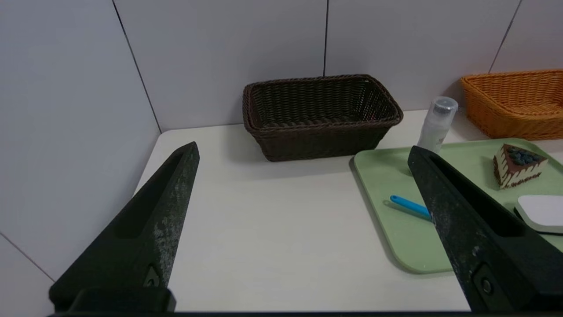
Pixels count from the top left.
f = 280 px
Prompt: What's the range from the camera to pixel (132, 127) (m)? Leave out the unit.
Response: 0.572

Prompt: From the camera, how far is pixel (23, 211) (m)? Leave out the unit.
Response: 0.322

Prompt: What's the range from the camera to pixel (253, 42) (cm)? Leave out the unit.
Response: 58.8

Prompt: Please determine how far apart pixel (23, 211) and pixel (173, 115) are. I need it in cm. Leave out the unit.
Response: 39.6

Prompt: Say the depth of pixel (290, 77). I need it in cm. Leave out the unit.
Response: 64.1

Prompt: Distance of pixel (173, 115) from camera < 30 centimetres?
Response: Nope

